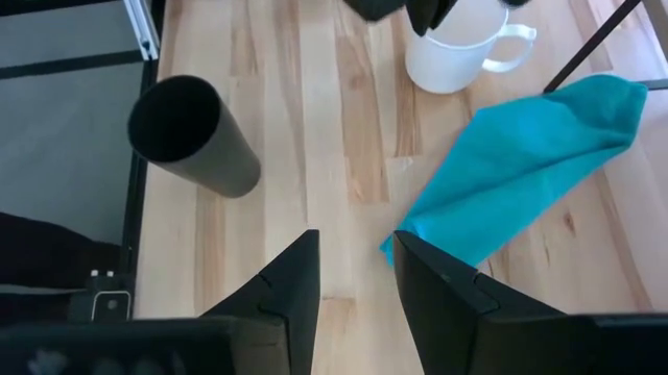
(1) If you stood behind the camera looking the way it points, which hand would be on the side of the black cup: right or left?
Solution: Left.
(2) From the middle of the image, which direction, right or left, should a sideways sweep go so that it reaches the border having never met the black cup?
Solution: Right.
